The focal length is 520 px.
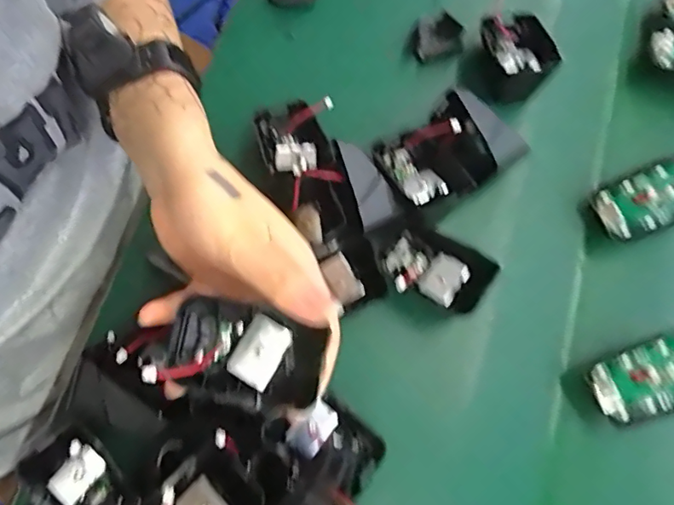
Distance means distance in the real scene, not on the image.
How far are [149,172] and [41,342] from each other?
18.7 cm

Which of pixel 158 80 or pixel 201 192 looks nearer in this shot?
pixel 201 192

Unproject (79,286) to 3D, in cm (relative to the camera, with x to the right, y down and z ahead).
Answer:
(-19.9, 2.6, 37.7)

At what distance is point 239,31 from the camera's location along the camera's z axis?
0.384m

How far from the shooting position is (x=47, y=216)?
33.7 cm

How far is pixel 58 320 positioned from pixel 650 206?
1.412ft

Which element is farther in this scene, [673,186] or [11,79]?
[673,186]

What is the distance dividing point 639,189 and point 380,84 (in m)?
0.191

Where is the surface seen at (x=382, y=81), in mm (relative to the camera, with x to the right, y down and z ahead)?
(33, -131, 395)

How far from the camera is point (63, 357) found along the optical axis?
0.389 m

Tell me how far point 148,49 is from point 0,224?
0.456 ft

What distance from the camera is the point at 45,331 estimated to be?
37.1cm

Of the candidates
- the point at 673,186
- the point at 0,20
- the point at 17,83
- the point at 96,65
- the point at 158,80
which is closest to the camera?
the point at 0,20

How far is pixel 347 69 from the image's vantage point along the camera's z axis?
1.290 ft

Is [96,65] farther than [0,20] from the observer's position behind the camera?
Yes

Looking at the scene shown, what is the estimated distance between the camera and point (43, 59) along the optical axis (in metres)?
0.246

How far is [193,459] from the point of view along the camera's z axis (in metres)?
0.275

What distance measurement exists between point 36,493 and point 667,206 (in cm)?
43.1

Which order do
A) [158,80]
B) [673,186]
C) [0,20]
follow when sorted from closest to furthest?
[0,20] < [158,80] < [673,186]

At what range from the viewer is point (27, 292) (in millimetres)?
342

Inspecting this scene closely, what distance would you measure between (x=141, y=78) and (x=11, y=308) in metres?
0.185

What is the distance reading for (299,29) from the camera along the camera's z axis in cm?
39.8

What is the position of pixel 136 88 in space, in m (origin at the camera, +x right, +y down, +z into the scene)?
(-0.121, -0.099, 0.294)
